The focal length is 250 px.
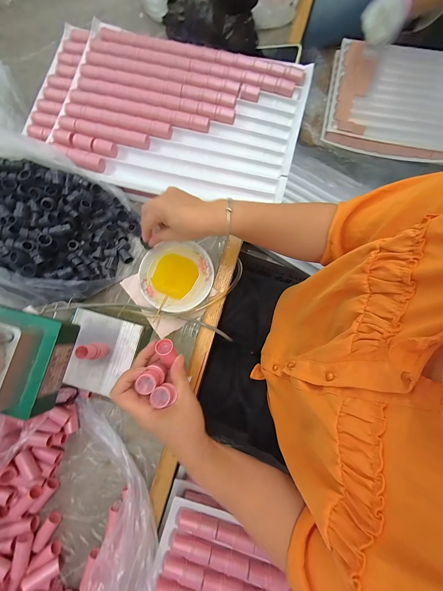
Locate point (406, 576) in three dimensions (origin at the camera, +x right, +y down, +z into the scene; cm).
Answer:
(11.6, 17.6, 15.4)

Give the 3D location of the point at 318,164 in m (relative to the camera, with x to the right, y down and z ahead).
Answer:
(0.323, -0.433, 0.815)

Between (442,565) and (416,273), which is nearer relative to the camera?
(442,565)

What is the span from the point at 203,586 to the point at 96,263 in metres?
0.528

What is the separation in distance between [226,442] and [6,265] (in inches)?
24.18

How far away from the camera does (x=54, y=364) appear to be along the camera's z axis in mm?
243

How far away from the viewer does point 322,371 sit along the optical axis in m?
0.279

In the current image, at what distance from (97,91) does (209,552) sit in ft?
2.590

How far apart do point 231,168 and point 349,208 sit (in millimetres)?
221

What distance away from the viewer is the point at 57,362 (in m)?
0.245

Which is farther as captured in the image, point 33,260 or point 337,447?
point 33,260

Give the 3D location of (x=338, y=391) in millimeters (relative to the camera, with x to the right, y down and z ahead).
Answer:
(118, 96, 246)

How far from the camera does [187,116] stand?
1.476 feet

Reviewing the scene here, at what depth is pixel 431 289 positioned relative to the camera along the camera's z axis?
196 millimetres

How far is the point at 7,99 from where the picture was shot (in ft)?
1.593

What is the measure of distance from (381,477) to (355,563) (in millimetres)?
60

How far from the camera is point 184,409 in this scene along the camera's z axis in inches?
11.18

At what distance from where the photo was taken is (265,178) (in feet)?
1.439

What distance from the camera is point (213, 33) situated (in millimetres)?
491

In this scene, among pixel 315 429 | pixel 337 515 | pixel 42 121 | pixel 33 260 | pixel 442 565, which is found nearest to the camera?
pixel 442 565

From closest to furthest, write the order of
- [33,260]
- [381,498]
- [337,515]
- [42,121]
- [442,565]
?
[442,565]
[381,498]
[337,515]
[33,260]
[42,121]

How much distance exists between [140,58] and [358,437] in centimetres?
69.0

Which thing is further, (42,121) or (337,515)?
(42,121)
